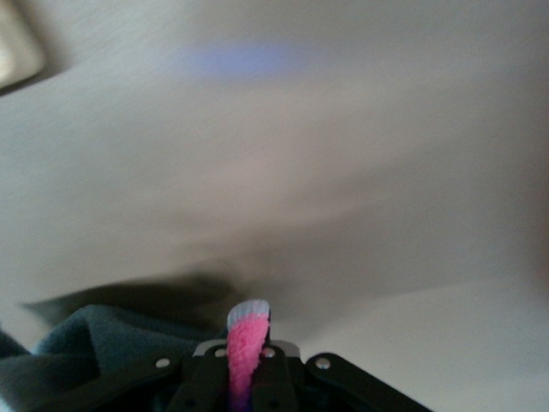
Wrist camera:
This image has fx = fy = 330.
<question>dist point (302,123) to the cloth at (247,348)? Answer in cm. Round it.</question>
<answer>Approximately 9 cm</answer>
<question>dist point (169,211) to point (177,324)? Answer in cm. Round it.</question>
<answer>Approximately 7 cm</answer>
<question>dist point (437,163) to point (100,197)? Answer in cm. Round it.</question>
<answer>Approximately 14 cm</answer>
<question>dist point (321,30) to point (364,101)? Answer in cm. Round it.</question>
<answer>Approximately 3 cm</answer>
<question>Does the cloth at (247,348) lie beyond 5 cm of the camera?</question>
<answer>Yes</answer>
<question>Identify whichever of point (100,197) and point (364,101) lies farther from the camera.</question>
<answer>Point (100,197)</answer>
